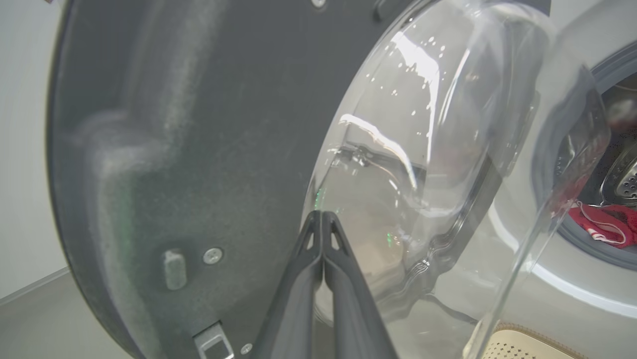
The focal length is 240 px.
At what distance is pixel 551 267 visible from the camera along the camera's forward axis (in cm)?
37.2

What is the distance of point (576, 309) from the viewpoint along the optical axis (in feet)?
1.20

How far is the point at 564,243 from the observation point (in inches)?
13.69

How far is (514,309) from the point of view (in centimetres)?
41.8
